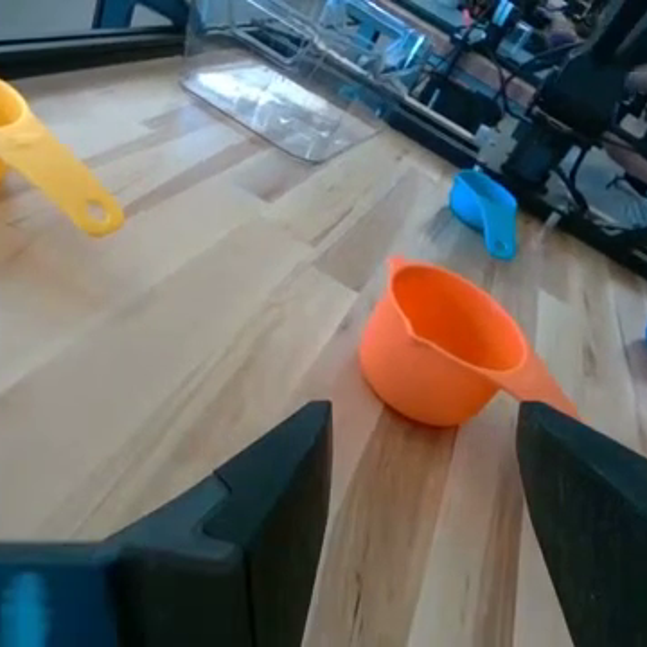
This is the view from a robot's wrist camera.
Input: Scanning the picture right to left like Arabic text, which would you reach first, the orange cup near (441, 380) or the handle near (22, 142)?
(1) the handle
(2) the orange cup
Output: 2
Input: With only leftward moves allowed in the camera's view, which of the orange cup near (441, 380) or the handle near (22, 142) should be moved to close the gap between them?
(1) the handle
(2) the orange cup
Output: 2
